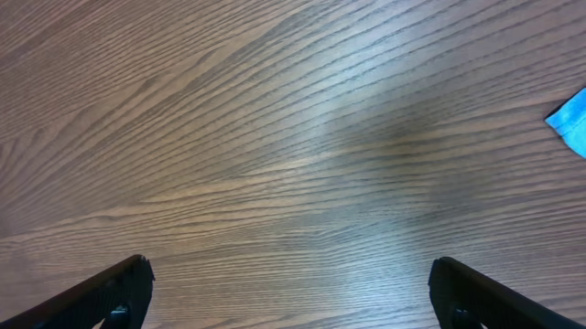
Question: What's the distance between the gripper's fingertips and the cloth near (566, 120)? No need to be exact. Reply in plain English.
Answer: approx 23 cm

